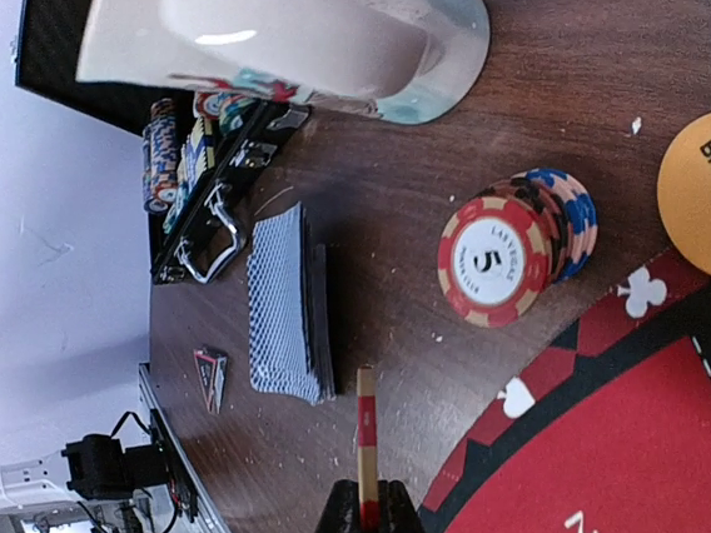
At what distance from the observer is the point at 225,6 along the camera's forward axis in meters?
0.059

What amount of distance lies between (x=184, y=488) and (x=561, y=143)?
565 millimetres

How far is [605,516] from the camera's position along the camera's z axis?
0.109 metres

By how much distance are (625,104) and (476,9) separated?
70 mm

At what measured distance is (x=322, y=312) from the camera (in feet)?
0.733

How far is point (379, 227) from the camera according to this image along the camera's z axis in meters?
0.203

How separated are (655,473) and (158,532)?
95.8 centimetres

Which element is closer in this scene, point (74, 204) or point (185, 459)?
point (185, 459)

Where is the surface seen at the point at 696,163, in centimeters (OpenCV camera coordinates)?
(9.7, -3.0, 9.1)

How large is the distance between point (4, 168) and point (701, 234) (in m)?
0.725

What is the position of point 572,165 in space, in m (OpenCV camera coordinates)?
(0.073, -0.034, 0.128)

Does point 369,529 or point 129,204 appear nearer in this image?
point 369,529

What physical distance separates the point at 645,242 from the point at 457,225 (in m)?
0.061

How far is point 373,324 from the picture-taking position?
206 mm

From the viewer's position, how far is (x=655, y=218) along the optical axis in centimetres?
10.6

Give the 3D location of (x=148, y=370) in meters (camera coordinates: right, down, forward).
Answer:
(-0.363, 0.182, 0.670)

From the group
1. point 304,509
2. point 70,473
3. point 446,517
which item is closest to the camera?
point 446,517

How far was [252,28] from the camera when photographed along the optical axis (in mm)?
61

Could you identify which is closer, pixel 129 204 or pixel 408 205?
pixel 408 205

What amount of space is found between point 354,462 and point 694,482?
0.170 metres

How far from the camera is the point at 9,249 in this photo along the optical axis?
1.639 ft

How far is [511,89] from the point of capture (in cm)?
14.5

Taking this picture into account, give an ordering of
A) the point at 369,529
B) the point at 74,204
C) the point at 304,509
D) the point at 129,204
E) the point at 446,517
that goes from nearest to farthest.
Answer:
the point at 369,529, the point at 446,517, the point at 304,509, the point at 74,204, the point at 129,204
